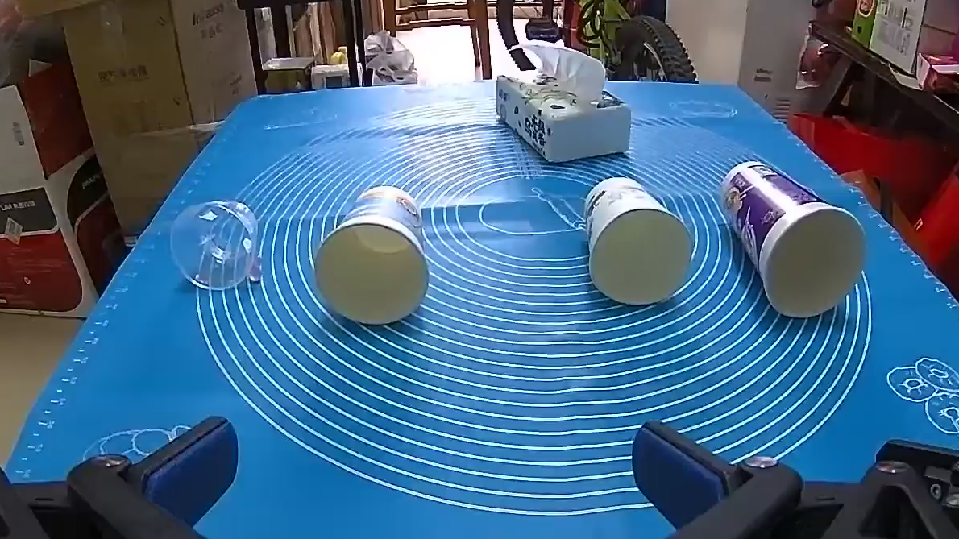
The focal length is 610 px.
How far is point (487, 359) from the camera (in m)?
0.343
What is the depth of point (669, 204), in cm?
47.3
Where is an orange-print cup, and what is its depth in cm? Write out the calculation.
Pixel: (370, 264)
Edges: (313, 257), (424, 254)
Size in the image = sqrt((424 - 313)^2 + (257 - 254)^2) = 111 px
Real size: about 6.5 cm
Depth = focal length * real size / size in the image = 610 * 6.5 / 111 = 35.7 cm
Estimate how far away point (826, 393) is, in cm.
29.7
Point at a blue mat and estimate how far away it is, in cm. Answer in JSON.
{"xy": [519, 400], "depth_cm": 31.7}
